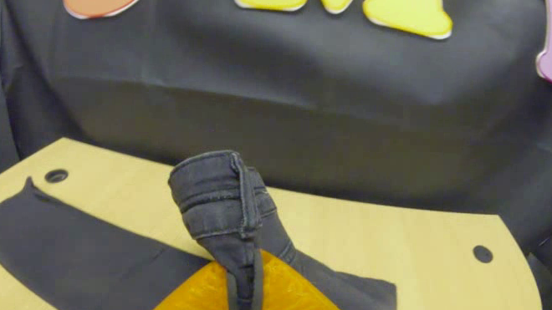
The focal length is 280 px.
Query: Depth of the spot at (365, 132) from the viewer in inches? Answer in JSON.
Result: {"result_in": 22.4}
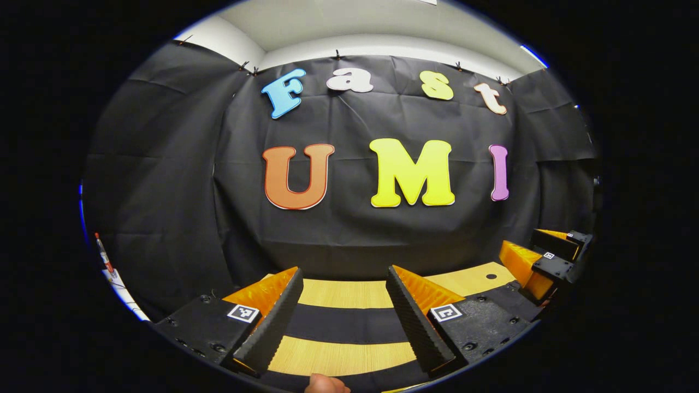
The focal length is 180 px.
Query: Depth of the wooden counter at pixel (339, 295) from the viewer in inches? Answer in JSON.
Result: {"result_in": 16.8}
